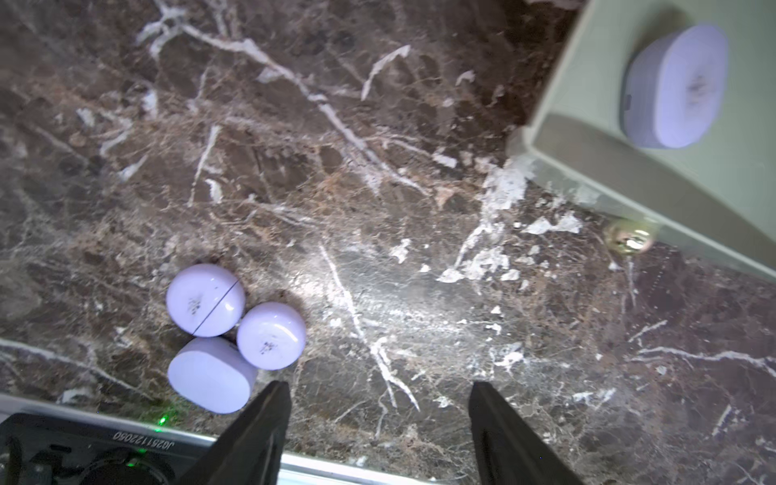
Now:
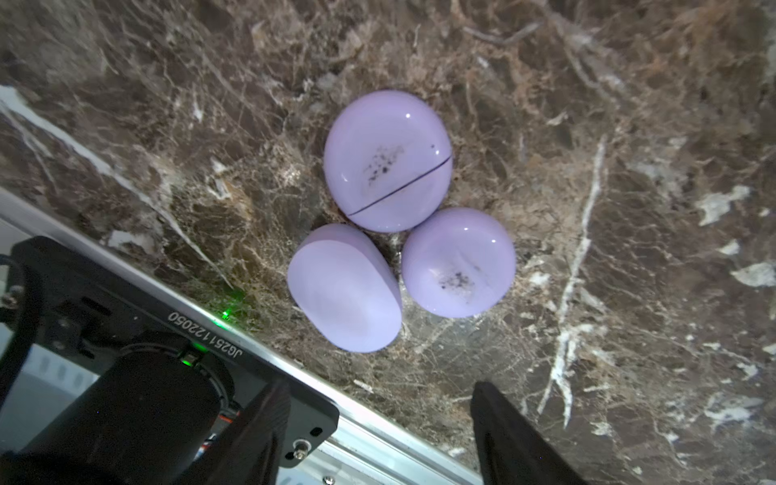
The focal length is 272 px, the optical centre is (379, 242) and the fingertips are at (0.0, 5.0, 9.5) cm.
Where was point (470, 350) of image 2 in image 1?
[324, 381]
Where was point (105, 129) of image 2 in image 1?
[47, 333]
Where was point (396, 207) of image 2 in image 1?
[214, 321]
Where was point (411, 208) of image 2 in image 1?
[222, 319]
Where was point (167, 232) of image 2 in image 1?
[99, 379]
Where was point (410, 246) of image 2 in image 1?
[238, 336]
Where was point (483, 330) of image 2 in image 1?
[323, 365]
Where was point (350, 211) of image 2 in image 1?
[191, 332]
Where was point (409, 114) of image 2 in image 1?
[199, 277]
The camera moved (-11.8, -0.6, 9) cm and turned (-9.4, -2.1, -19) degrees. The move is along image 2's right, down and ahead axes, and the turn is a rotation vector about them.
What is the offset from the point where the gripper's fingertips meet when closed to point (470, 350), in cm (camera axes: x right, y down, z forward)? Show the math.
In image 1: (324, 381)
Lens distortion: small
Corrected for the turn = (324, 381) rotated by (9.4, 2.1, 19) degrees = (305, 307)
Disparity in x = 305 - 470 = -165 px
Pixels from centre = 305 - 379 = -74 px
Depth = (focal length * move right - pixels from centre * move ahead) / disparity = (272 * (-11.8) - (-74) * 9) / (-165) = (-3209.6 - (-666)) / (-165) = -2543.6 / (-165) = 15.4 cm
Right of the camera ≈ 5.2 cm
Down from the camera ≈ 5.8 cm
From the fingertips = (right, down, depth) - fingertips = (5.2, 5.8, 15.4) - (0.0, 5.0, 9.5) = (5.2, 0.8, 5.9) cm
Between the fingers? no
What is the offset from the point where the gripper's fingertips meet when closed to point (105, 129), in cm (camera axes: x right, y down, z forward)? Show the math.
In image 1: (47, 333)
Lens distortion: small, but non-square pixels can throw off triangulation
Depth ≈ 11.9 cm
Right of the camera ≈ -12.0 cm
Down from the camera ≈ -4.6 cm
From the fingertips = (right, down, depth) - fingertips = (-12.0, -4.6, 11.9) - (0.0, 5.0, 9.5) = (-12.0, -9.6, 2.4) cm
Between the fingers? no
